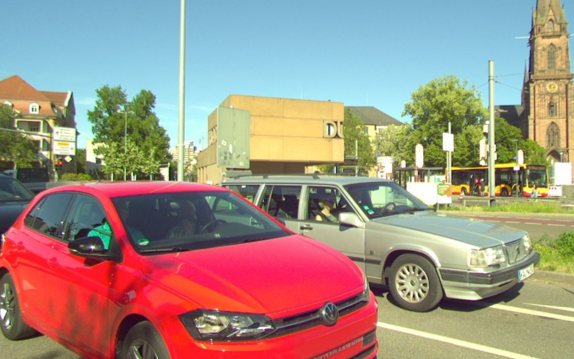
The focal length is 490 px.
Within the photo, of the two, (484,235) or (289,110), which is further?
(289,110)

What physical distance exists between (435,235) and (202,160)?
48.4m

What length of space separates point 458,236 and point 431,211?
54.8 inches

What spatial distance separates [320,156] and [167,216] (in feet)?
109

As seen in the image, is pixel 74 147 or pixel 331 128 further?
pixel 74 147

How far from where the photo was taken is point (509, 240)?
4.94 m

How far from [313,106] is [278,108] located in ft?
9.51

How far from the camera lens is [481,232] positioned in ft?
16.8

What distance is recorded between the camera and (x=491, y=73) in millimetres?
22945

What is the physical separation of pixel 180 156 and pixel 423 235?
36.5 feet

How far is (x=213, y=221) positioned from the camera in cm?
499

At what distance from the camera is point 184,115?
15188 mm

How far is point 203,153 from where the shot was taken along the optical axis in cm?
5218

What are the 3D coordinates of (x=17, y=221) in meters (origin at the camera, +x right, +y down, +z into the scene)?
(-2.58, 0.39, 5.04)

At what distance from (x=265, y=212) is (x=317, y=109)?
1358 inches

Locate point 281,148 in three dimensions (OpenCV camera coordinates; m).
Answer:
(-0.44, -2.31, 37.61)

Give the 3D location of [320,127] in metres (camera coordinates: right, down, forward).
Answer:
(2.63, -3.99, 38.49)

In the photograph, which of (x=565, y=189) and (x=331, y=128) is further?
(x=565, y=189)

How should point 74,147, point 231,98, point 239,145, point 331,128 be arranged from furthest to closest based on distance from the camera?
point 74,147 → point 331,128 → point 231,98 → point 239,145

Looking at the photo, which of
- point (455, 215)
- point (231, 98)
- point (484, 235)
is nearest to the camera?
point (484, 235)

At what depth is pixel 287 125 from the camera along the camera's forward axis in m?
37.8

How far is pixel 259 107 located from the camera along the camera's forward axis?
37.2m

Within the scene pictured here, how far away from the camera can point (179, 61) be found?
15224mm
